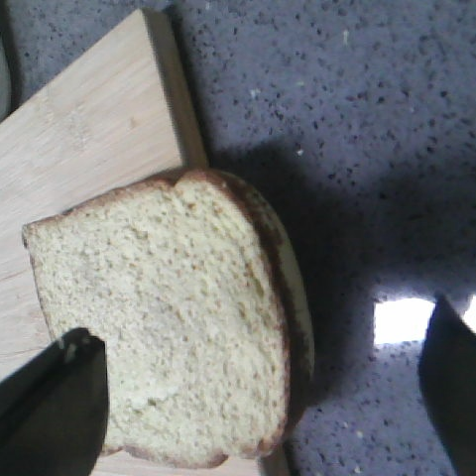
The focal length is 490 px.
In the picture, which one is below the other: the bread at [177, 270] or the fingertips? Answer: the fingertips
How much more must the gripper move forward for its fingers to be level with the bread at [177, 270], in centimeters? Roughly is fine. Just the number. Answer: 7
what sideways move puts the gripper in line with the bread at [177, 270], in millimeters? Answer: left by 31
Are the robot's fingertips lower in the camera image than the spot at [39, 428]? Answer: no
